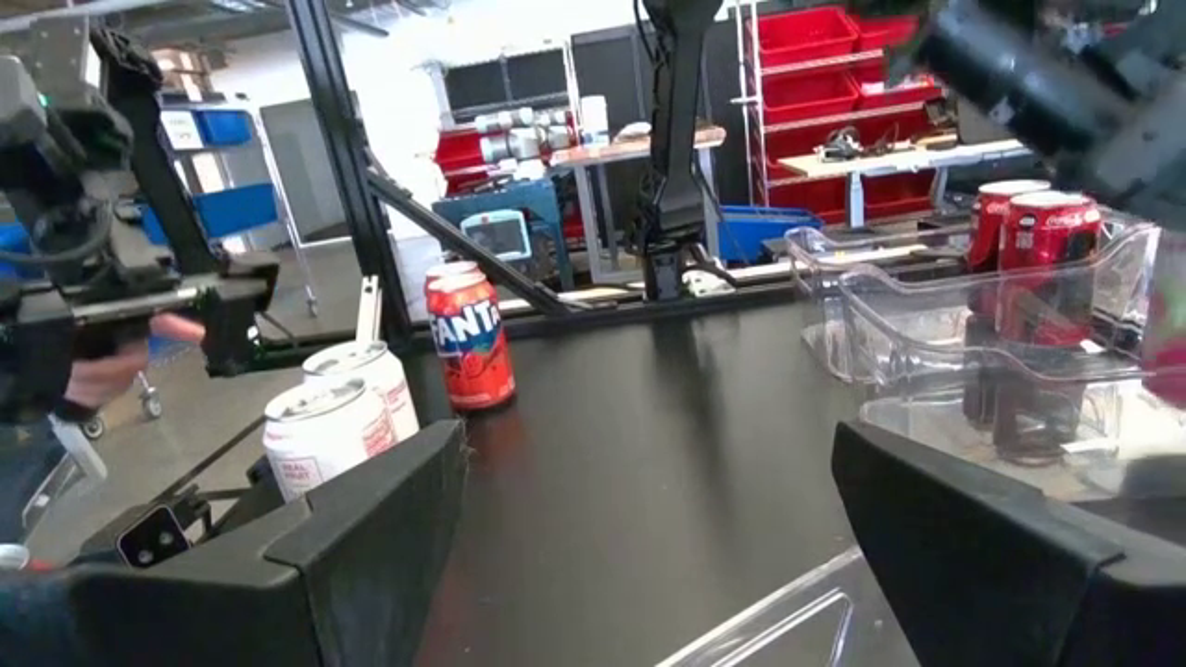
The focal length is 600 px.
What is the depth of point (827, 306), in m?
0.498
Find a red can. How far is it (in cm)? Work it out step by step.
Location: (464, 297)
Opposite edges: (456, 277), (484, 407)
Size in the image = sqrt((484 - 456)^2 + (407 - 277)^2) = 133 px
Actual size: about 12.4 cm
Depth = focal length * actual size / size in the image = 600 * 12.4 / 133 = 55.9 cm
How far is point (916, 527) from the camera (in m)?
0.083
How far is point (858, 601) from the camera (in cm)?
29.6
